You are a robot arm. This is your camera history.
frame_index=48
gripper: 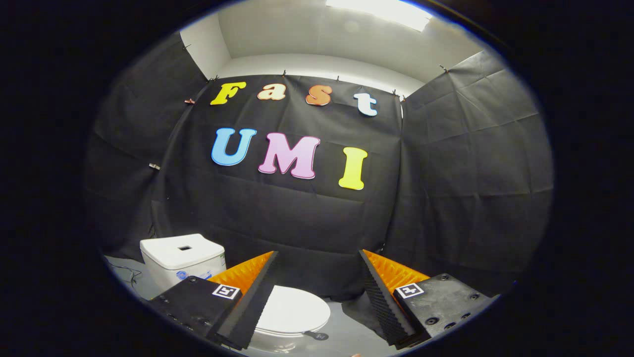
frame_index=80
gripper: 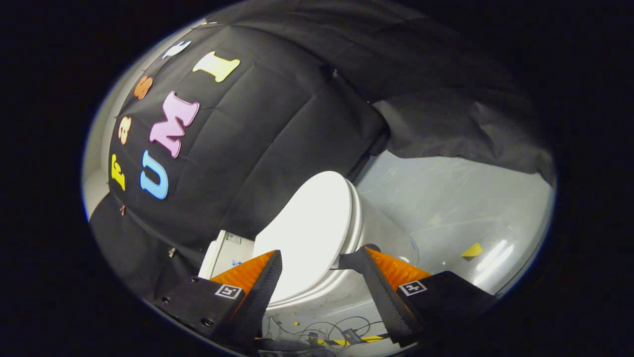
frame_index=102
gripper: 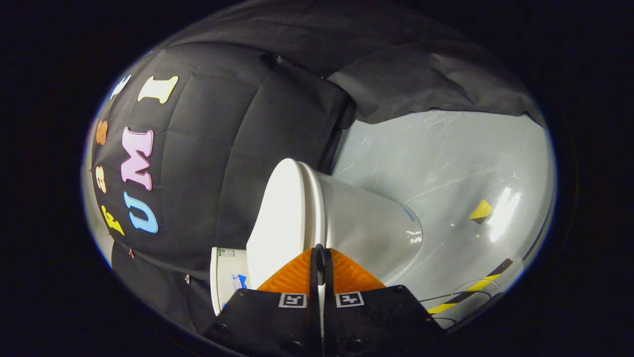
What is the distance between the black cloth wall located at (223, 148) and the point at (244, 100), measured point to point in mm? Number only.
310

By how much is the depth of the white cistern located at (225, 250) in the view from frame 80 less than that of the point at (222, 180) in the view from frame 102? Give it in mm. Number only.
278

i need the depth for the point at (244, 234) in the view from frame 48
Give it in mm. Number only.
935

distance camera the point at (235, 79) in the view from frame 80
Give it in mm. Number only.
577

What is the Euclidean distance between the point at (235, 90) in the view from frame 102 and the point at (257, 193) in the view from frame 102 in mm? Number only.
680

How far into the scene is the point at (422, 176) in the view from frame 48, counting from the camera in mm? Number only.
816

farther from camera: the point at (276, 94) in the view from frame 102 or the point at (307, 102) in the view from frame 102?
point at (307, 102) in the view from frame 102

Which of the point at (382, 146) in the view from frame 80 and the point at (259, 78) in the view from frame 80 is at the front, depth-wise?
point at (259, 78) in the view from frame 80

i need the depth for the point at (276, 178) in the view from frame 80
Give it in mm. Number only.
939

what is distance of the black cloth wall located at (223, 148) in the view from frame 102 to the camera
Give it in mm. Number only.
704

